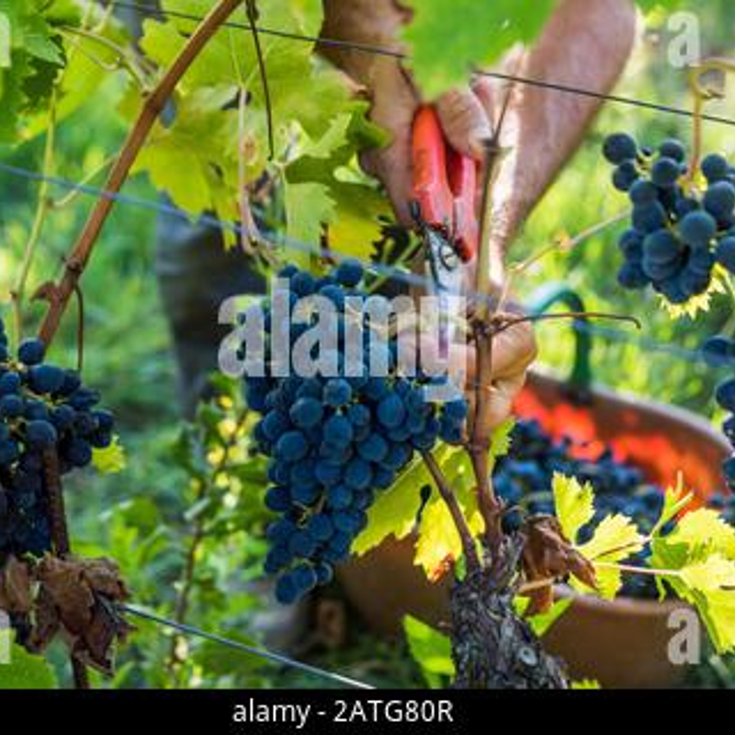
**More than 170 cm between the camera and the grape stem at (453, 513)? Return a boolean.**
False

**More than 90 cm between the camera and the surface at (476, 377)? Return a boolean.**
True

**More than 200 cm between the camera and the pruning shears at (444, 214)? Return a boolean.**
False

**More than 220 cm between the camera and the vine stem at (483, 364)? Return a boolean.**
False

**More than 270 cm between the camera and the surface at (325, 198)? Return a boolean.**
False

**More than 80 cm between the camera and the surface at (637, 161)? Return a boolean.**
True

